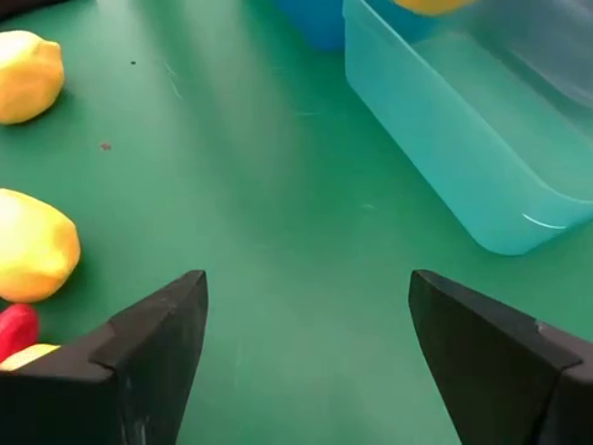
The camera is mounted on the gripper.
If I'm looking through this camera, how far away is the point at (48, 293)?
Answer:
The camera is separated from the point at (48, 293) by 0.196 metres.
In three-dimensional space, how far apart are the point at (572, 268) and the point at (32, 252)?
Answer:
A straight line from the point at (572, 268) to the point at (32, 252) would be 0.286 metres long.
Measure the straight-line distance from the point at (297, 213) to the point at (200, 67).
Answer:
The direct distance between the point at (297, 213) and the point at (200, 67) works out to 0.152 metres.
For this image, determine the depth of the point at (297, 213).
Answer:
From where the picture was taken, the point at (297, 213) is about 0.248 metres away.
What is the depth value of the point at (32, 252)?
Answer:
The point at (32, 252) lies at roughly 0.183 metres from the camera.
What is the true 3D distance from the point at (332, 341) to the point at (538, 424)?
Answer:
The estimated distance from the point at (538, 424) to the point at (332, 341) is 0.149 metres.
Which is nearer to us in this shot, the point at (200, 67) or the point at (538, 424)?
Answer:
Of the point at (538, 424) and the point at (200, 67), the one nearer the lens is the point at (538, 424).
